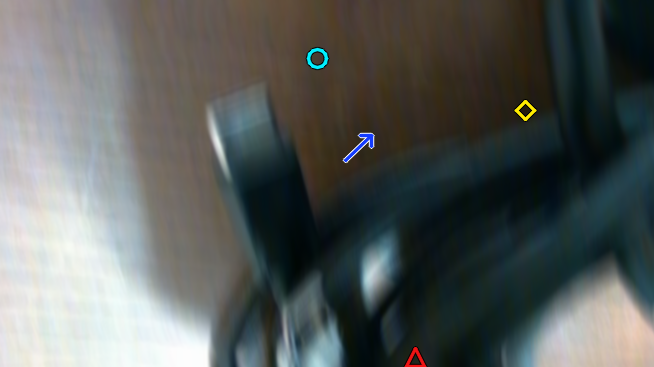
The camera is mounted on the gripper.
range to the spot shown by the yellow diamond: 79 millimeters.
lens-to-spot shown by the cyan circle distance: 76 millimeters.
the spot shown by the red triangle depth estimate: 73 millimeters.
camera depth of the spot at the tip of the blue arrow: 80 millimeters.
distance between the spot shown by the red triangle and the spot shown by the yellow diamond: 40 millimeters.
